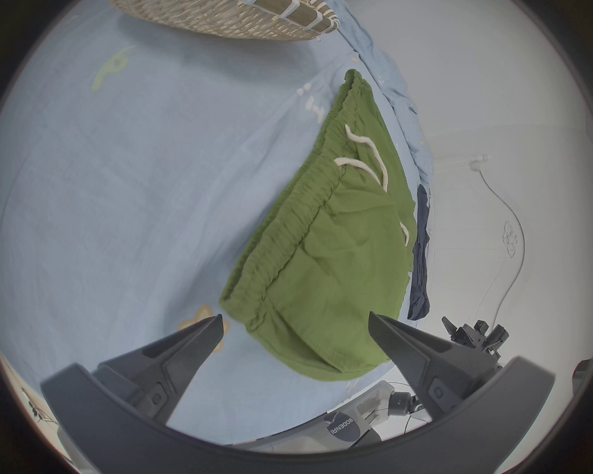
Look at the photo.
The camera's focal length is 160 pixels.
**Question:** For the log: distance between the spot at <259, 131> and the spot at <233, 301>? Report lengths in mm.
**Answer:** Approx. 130 millimetres.

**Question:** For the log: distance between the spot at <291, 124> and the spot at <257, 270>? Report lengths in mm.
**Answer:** Approx. 138 millimetres.

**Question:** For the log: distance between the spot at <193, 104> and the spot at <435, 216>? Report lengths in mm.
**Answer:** Approx. 1319 millimetres.

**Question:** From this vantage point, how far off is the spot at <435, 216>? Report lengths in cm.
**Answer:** Approx. 89.0 centimetres.

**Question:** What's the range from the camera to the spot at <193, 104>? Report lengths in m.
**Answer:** Approx. 0.081 metres.

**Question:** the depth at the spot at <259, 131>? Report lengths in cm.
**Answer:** Approx. 11.6 centimetres.

